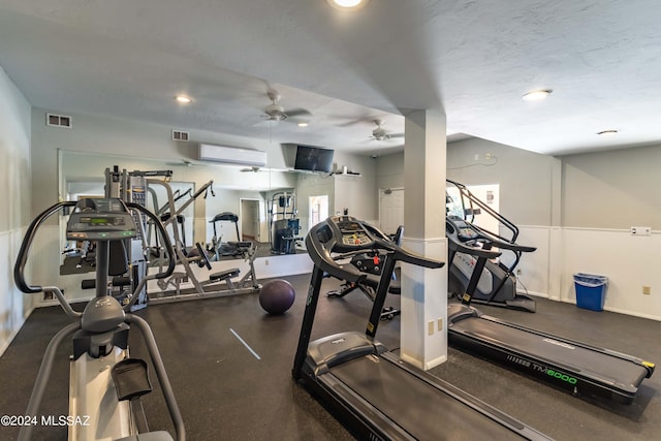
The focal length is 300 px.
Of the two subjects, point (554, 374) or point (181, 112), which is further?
point (181, 112)

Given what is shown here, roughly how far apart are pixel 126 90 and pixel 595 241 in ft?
22.3

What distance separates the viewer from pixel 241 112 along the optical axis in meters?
4.34

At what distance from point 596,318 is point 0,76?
7512 millimetres

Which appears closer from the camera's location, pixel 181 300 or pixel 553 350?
pixel 553 350

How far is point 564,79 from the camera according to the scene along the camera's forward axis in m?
2.16

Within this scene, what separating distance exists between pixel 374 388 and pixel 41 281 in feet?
16.6

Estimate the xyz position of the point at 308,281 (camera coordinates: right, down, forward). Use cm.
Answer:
(-45, 124, 615)

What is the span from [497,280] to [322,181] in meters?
4.29

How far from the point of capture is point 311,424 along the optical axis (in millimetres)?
2035

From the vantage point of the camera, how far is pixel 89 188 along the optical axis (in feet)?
16.4

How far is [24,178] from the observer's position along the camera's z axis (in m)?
3.95

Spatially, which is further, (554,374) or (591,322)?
(591,322)

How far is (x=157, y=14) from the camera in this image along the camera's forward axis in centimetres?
151

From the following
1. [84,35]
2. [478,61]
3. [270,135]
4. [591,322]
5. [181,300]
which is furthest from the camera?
[270,135]

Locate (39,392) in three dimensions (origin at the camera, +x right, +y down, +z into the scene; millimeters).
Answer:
(-1269, 753, 1314)

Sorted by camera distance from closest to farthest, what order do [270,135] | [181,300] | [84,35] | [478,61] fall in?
[478,61] → [84,35] → [181,300] → [270,135]

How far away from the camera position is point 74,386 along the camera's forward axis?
5.30ft

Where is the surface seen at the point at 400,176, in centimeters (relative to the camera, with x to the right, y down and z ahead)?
(169, -108, 731)

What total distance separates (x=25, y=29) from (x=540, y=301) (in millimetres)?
6915

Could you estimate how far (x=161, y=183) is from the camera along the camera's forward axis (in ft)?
14.1

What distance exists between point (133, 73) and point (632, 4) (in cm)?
387

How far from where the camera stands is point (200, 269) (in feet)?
18.6
